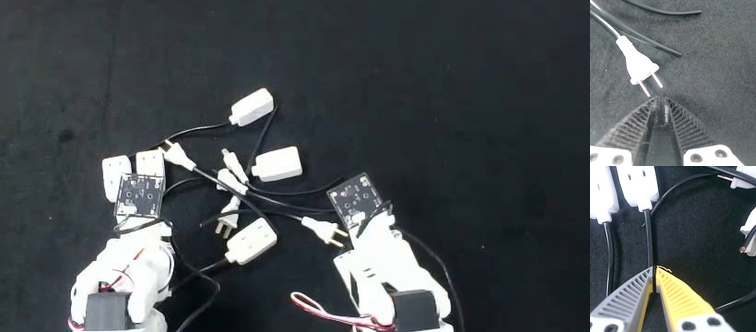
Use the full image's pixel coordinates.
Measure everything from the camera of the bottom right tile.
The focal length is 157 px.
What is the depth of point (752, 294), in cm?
12.3
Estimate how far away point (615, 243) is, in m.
0.14
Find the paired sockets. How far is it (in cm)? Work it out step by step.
Location: (639, 183)
Edges: (622, 190), (657, 183)
Size in pixels = √((657 − 622)² + (190 − 183)²) = 36 px
Actual size ≈ 2.9 cm
Depth = focal length × actual size ÷ size in pixels = 157 × 2.9 ÷ 36 = 12.6 cm
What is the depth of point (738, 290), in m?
0.13
